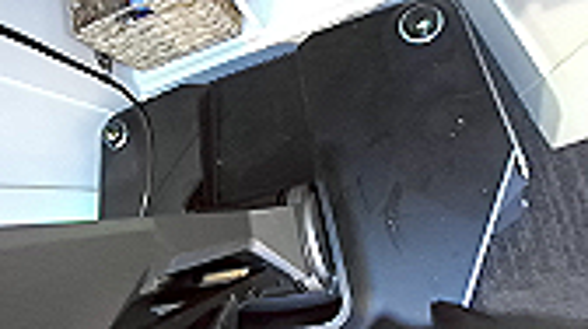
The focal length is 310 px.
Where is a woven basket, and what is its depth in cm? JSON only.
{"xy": [145, 33], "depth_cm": 66.3}
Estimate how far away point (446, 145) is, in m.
0.378
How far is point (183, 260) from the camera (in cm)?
18.1
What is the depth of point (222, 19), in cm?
65.9
